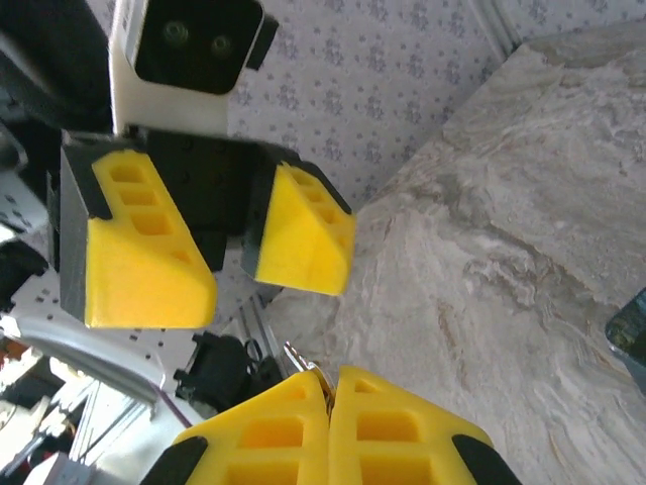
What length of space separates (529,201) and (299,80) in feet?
1.469

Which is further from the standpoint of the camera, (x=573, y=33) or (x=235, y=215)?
(x=573, y=33)

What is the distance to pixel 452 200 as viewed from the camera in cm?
57.7

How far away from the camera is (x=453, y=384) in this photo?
1.265 ft

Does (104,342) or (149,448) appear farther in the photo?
(149,448)

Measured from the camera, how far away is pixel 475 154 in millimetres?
613

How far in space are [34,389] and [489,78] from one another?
4.800ft

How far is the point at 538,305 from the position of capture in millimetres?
381

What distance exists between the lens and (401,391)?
0.260 ft

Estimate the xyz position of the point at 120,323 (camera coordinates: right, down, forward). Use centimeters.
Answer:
(-5.7, 2.3, 11.0)

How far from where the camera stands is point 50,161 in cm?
23.3

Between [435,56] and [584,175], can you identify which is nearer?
[584,175]

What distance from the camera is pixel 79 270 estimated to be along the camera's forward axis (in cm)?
11.1

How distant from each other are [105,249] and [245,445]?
0.066m

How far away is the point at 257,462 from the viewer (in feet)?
0.193

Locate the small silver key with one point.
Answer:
[303, 361]

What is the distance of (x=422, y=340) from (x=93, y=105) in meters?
0.383

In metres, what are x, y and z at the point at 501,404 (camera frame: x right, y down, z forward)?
(0.155, 0.142, 0.343)
